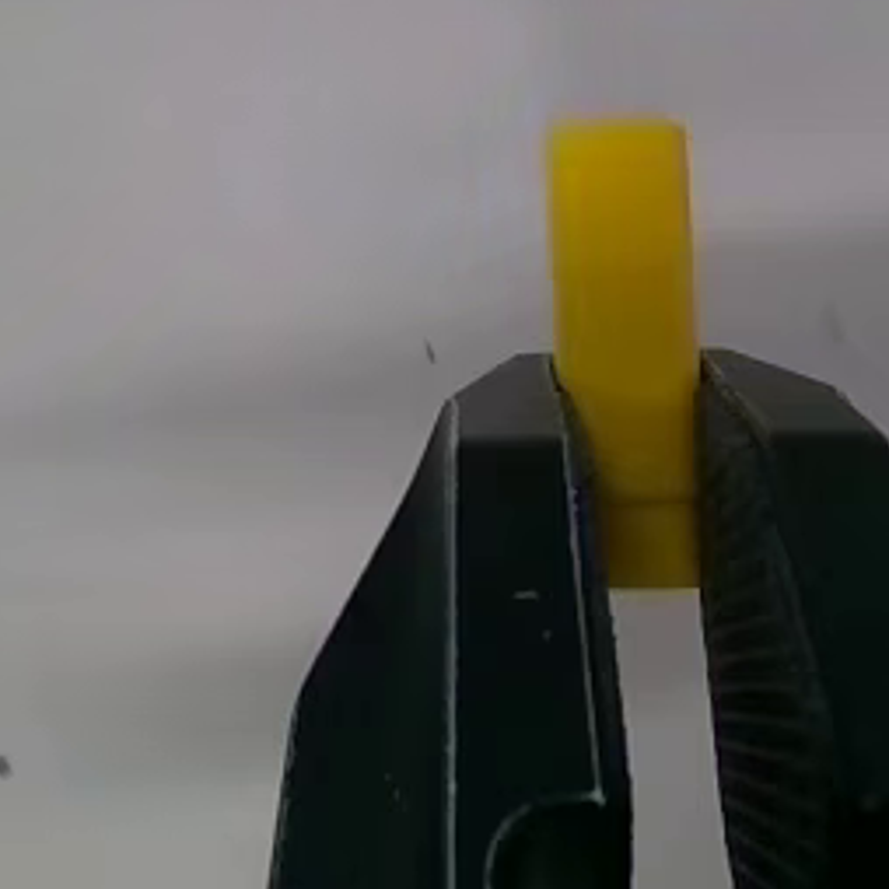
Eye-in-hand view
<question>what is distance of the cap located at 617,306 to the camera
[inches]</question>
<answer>3.6 inches</answer>
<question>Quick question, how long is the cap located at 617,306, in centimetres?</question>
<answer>3.1 centimetres</answer>
